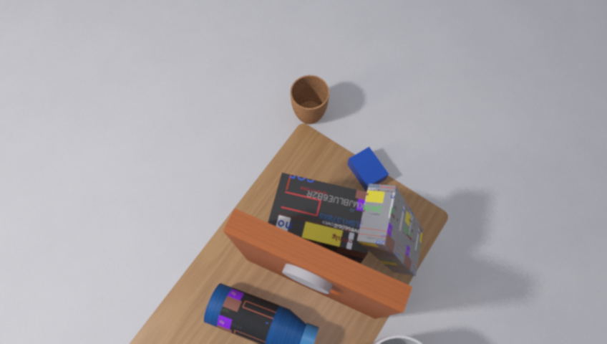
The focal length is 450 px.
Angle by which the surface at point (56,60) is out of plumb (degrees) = 90
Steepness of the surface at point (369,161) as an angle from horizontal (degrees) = 0
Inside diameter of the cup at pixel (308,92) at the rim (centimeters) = 4.2
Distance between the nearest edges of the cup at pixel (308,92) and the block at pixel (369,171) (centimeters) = 6.2
